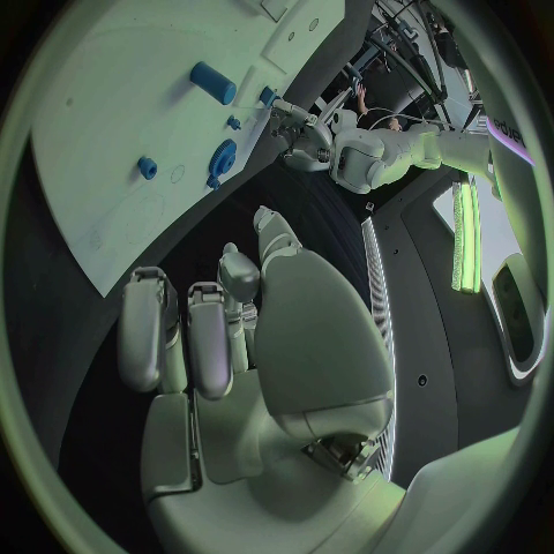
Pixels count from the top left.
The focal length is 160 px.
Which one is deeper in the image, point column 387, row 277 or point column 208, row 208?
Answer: point column 387, row 277
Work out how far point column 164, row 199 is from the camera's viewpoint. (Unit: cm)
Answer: 16.7
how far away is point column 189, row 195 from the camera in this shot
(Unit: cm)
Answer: 22.7
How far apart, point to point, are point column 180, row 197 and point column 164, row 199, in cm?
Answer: 4.1
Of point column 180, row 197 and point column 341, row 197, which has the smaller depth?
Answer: point column 180, row 197
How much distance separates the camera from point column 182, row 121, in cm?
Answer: 10.8
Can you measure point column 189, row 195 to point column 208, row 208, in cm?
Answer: 15.2
